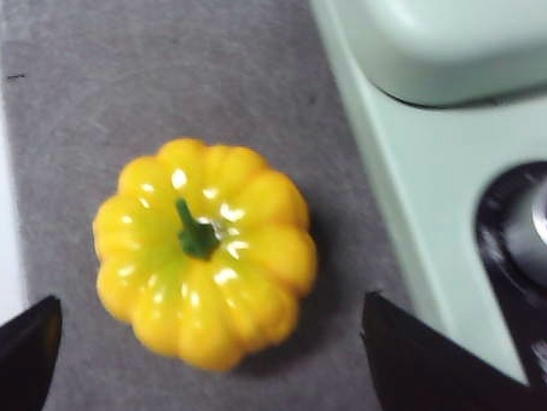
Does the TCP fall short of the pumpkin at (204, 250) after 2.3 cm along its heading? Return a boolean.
True
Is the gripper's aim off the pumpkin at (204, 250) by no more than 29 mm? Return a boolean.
True
